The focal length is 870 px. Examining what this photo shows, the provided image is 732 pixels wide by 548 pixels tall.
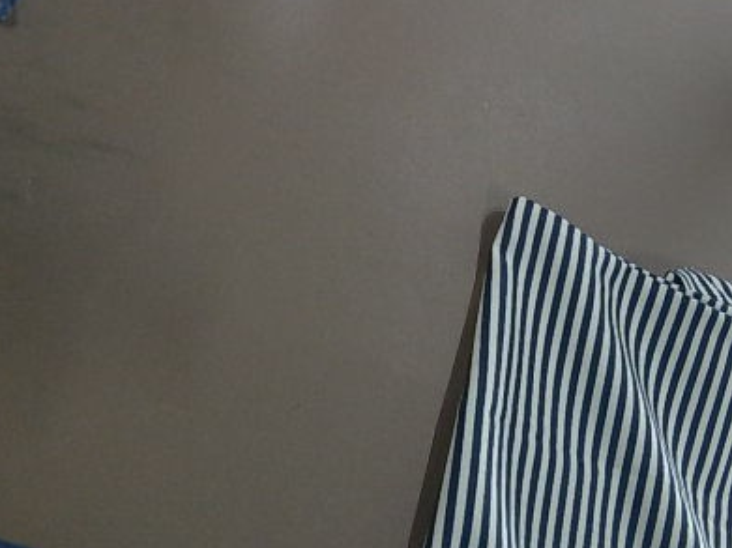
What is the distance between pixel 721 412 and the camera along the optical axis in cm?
35.5

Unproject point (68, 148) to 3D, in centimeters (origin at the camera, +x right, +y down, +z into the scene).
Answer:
(-9.2, -3.9, 27.7)

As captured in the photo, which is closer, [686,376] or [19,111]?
[19,111]

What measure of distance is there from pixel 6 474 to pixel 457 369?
0.15 m

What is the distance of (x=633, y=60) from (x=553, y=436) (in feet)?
0.61

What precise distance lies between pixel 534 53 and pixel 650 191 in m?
0.08

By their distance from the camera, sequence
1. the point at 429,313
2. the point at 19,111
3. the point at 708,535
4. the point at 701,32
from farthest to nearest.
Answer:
the point at 701,32
the point at 708,535
the point at 429,313
the point at 19,111

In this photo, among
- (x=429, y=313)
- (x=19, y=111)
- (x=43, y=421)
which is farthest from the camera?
(x=429, y=313)

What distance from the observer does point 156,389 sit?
26.7cm

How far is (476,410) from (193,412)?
9.9 cm

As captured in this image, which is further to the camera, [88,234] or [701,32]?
[701,32]

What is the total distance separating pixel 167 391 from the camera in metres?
0.27

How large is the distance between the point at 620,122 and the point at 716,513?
0.17m

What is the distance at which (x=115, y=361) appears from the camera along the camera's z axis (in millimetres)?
265

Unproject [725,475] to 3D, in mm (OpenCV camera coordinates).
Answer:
(145, 82, 347)

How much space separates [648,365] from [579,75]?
0.13m

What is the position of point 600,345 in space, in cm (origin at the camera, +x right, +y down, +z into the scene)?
(9.1, 2.8, 33.7)

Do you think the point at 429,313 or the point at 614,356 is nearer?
the point at 429,313

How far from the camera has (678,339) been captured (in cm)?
35.6

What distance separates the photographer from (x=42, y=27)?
0.931 feet

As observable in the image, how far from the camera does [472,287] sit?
0.32m

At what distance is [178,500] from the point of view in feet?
0.86

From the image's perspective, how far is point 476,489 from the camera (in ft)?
0.98
